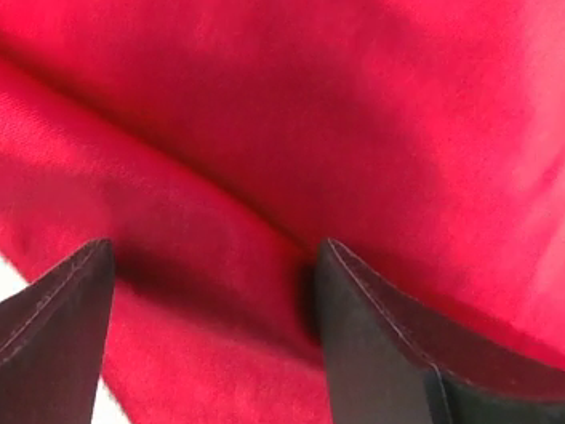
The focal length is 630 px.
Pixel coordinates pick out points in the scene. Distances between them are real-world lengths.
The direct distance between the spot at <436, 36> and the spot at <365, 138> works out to 2.6cm.
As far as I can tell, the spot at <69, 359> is 10.5cm from the camera.
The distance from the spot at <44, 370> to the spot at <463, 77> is 9.6cm.
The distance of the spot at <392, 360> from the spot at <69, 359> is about 5.4cm.
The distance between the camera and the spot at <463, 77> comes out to 13.0cm.
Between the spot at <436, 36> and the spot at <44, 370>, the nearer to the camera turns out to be the spot at <44, 370>.
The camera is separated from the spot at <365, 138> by 13.8cm.
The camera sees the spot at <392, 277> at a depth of 15.8cm.
